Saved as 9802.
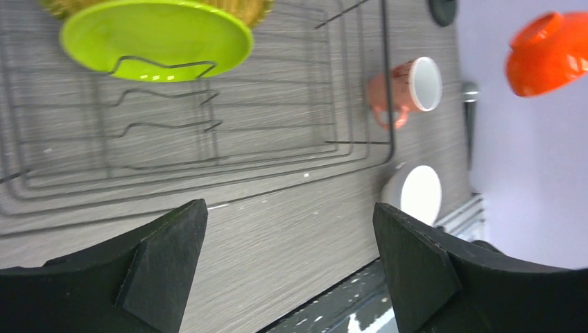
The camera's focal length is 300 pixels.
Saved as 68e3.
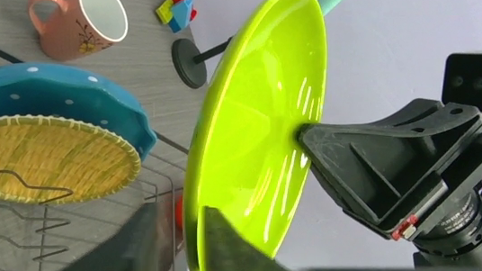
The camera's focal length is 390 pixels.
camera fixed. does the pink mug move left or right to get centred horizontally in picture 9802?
left

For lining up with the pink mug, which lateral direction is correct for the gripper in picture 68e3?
left

